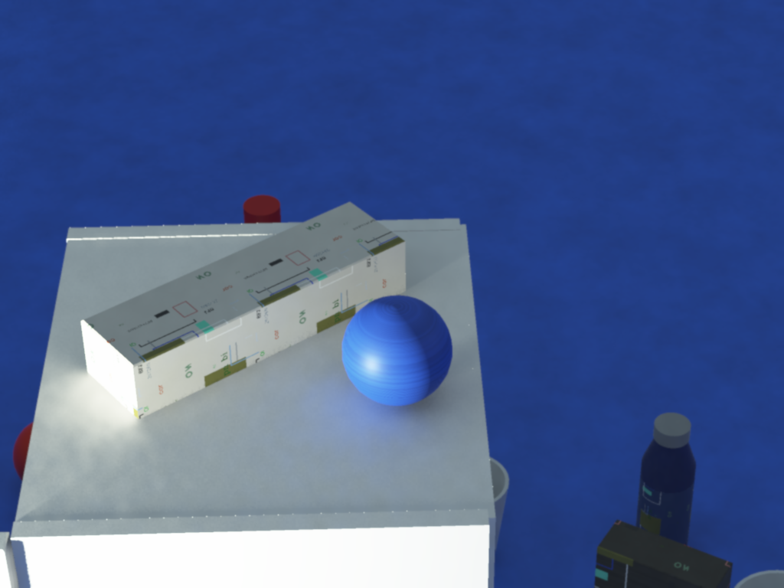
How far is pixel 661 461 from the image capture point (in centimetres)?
160.1

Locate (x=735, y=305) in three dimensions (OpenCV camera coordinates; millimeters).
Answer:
(346, 12, 1953)

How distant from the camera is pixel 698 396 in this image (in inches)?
72.44

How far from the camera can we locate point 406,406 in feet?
3.293

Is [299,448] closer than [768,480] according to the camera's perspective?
Yes

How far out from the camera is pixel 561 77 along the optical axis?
232.0 centimetres

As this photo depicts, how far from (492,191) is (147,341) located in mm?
1165

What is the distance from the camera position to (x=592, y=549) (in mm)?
1676

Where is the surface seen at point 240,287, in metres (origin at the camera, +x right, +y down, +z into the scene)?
(-0.080, -0.003, 1.029)

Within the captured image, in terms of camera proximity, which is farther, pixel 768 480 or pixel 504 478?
pixel 768 480

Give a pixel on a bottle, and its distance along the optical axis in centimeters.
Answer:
[668,480], 160.3 centimeters

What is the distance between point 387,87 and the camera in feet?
7.567

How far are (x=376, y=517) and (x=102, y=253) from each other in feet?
0.902

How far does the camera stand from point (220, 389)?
40.03 inches

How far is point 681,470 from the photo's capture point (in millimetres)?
1602

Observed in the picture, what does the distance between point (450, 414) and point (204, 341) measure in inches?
5.21

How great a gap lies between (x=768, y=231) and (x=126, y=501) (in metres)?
1.241
